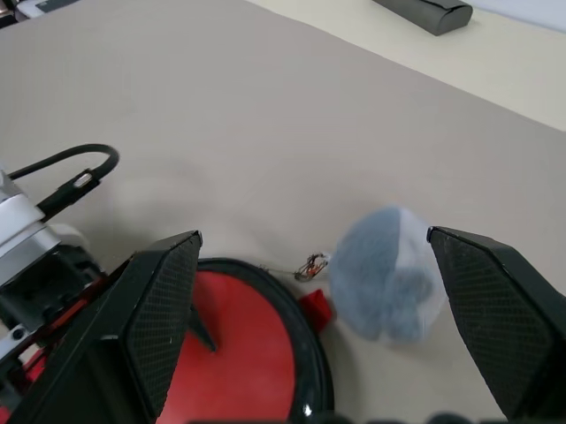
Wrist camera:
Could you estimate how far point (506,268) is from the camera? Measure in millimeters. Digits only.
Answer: 71
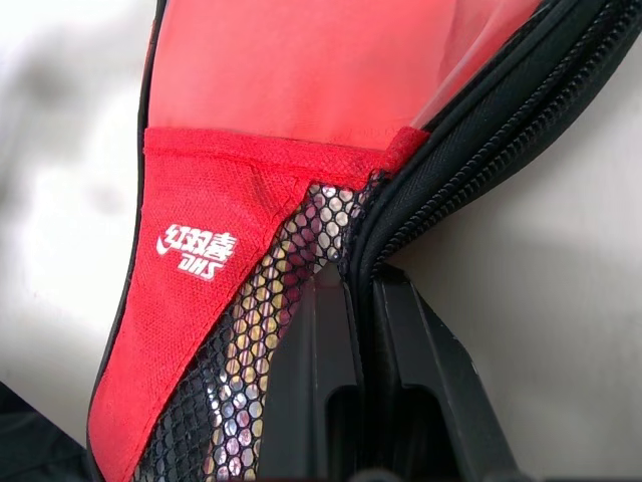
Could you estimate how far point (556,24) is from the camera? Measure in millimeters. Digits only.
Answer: 70
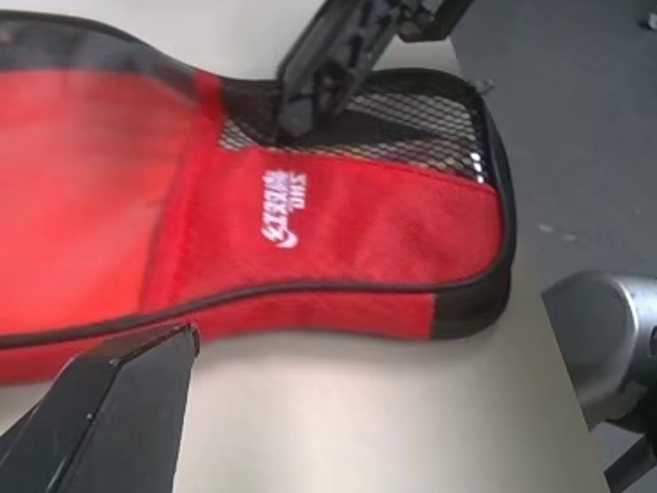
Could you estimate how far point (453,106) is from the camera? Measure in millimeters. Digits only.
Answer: 279
